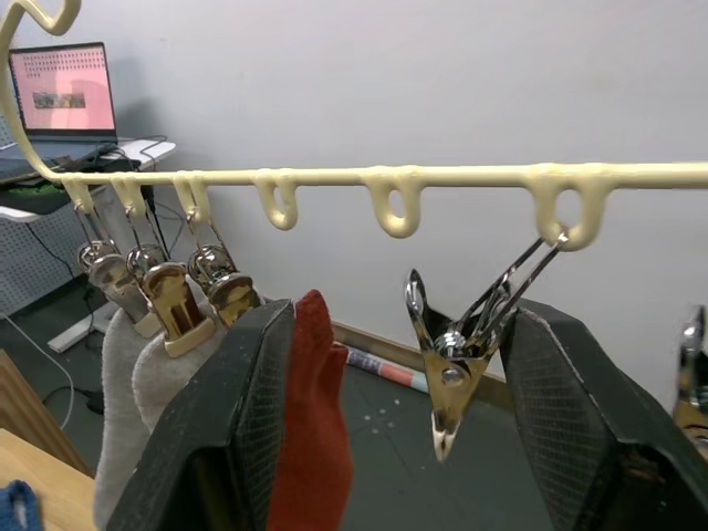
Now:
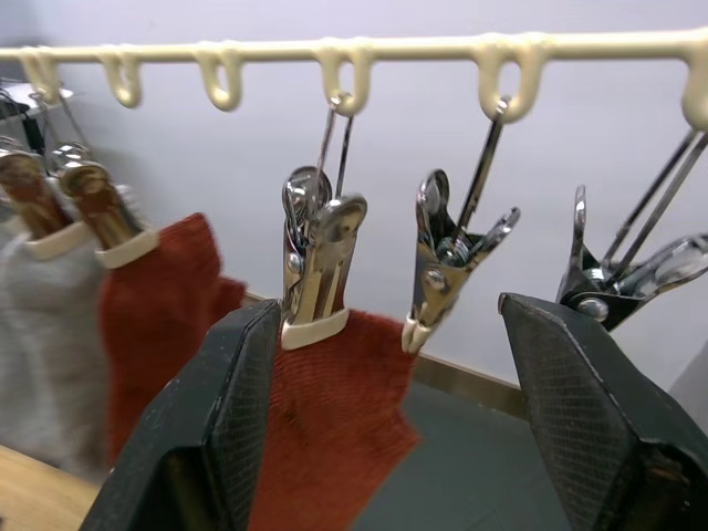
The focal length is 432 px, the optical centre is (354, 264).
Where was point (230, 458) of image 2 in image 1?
on the gripper
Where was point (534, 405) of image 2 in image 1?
on the gripper
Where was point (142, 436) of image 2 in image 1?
on the gripper
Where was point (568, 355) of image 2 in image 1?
on the gripper
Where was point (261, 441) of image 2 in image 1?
on the gripper
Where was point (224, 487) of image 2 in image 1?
on the gripper
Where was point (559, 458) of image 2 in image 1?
on the gripper
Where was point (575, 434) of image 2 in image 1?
on the gripper
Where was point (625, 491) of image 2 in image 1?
on the gripper
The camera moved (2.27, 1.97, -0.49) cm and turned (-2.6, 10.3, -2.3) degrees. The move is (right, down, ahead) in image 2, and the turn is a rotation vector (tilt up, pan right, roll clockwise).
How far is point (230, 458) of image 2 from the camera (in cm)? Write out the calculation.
Same point in image 1: it moves with the camera, so can't triangulate
Depth by eye ≈ 6.5 cm
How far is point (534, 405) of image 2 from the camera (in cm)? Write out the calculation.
Same point in image 1: it moves with the camera, so can't triangulate
Depth by eye ≈ 8.6 cm
